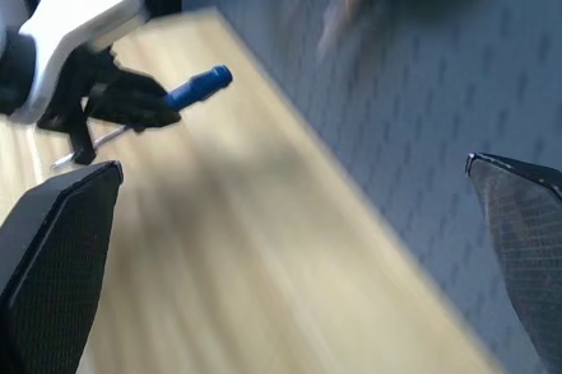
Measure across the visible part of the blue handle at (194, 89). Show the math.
Actual size ≈ 5.2 cm
Endpoints: (168, 103), (230, 72)
Size in the image = √((230 − 168)² + (103 − 72)²) = 69 px
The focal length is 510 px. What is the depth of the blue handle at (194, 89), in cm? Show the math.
Distance = focal length × actual size / size in the image = 510 × 5.2 / 69 = 38.4 cm
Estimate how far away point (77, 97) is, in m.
0.324
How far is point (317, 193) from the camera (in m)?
0.428
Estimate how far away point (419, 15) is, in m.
0.297
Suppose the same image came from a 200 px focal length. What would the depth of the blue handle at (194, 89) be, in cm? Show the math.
Distance = focal length × actual size / size in the image = 200 × 5.2 / 69 = 15.1 cm
